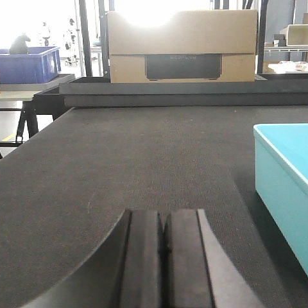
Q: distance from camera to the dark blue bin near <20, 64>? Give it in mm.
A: 1711 millimeters
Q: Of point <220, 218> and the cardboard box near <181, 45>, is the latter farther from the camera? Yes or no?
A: yes
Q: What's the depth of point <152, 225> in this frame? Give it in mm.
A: 96 millimeters
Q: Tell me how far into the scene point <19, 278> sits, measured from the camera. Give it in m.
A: 0.328 meters
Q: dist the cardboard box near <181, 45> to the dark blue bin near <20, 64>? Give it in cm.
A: 102.8 centimeters
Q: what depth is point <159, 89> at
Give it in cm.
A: 105.8 centimeters
